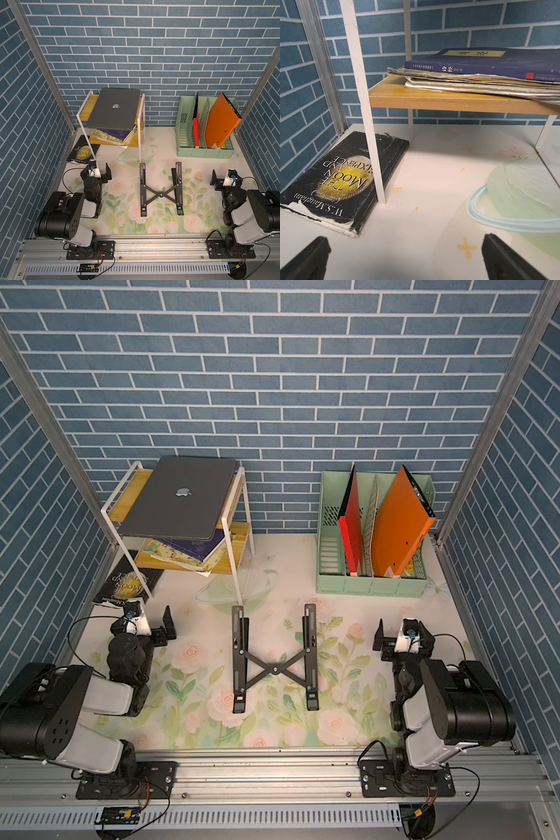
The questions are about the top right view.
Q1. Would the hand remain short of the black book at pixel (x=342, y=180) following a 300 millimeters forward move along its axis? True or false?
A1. false

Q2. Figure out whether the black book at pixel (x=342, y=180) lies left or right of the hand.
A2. left

